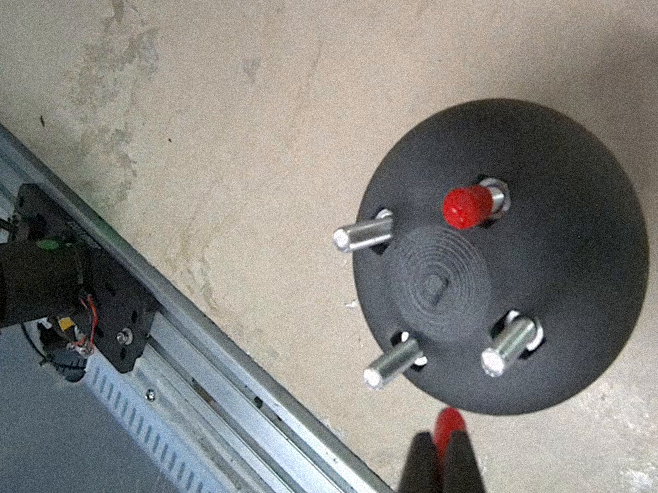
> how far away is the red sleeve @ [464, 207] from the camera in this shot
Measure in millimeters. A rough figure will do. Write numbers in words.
One hundred twenty-two millimetres
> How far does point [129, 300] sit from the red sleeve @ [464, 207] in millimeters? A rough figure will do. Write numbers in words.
Three hundred eighty-seven millimetres
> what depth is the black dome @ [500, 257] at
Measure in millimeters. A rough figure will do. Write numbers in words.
One hundred forty millimetres
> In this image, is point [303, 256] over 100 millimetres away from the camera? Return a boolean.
True
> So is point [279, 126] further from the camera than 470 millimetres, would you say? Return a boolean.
False
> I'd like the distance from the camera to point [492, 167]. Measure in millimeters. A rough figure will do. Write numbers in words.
One hundred forty-three millimetres
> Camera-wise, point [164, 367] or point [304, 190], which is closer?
Point [304, 190]
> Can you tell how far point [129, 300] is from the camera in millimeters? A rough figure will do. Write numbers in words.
Four hundred fifty-five millimetres
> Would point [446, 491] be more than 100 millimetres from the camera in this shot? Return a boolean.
False
